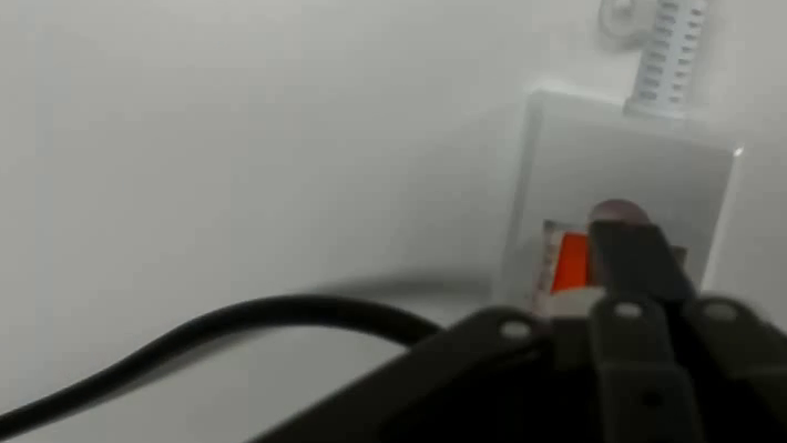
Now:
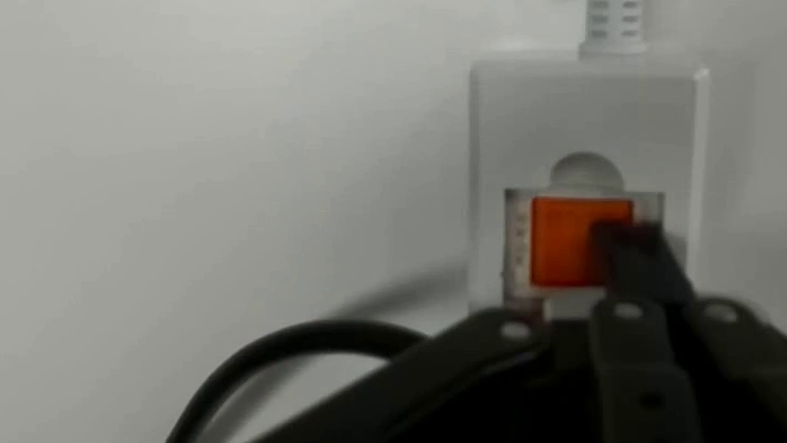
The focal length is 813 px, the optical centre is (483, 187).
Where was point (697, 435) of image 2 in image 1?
on the gripper
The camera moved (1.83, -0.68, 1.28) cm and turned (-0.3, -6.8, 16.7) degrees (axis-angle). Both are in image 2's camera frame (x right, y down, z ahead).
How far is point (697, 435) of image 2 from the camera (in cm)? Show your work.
Match in image 1: it moves with the camera, so can't triangulate
Depth ≈ 9.2 cm
